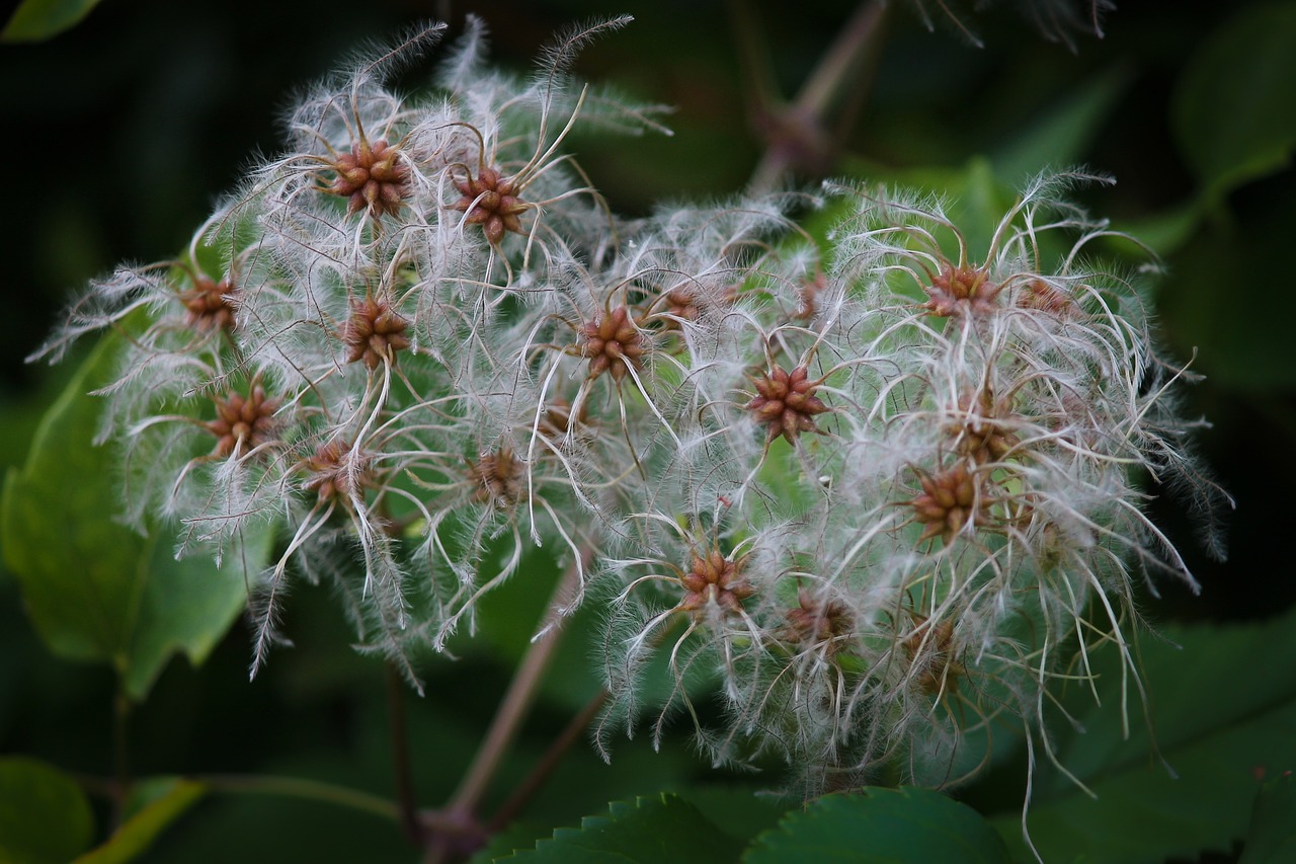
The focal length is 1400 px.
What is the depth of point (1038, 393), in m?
0.137
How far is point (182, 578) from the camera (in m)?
0.173
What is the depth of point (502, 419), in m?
0.139
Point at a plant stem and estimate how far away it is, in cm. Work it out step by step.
Position in the image: (516, 697)
Opposite edges: (462, 813), (588, 549)
Apparent size = √((588 − 462)² + (813 − 549)²) = 293 px
Actual size ≈ 3.7 cm
Distance from the camera = focal length × actual size ÷ apparent size = 1400 × 3.7 ÷ 293 = 17.7 cm
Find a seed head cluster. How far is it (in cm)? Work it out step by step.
Position in the image: (660, 416)
Opposite edges: (92, 292), (1173, 549)
Apparent size = √((1173 − 92)² + (549 − 292)²) = 1111 px
Actual size ≈ 11.2 cm
Distance from the camera = focal length × actual size ÷ apparent size = 1400 × 11.2 ÷ 1111 = 14.1 cm
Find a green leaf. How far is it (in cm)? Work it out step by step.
Position in the image: (639, 837)
Opposite edges: (507, 858), (740, 842)
Apparent size = √((740 − 507)² + (858 − 842)²) = 234 px
Actual size ≈ 2.3 cm
Distance from the camera = focal length × actual size ÷ apparent size = 1400 × 2.3 ÷ 234 = 13.8 cm
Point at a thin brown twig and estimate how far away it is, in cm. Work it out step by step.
Position in the image: (402, 759)
Opposite edges: (389, 664), (413, 842)
Apparent size = √((413 − 389)² + (842 − 664)²) = 180 px
Actual size ≈ 2.1 cm
Distance from the camera = focal length × actual size ÷ apparent size = 1400 × 2.1 ÷ 180 = 16.3 cm
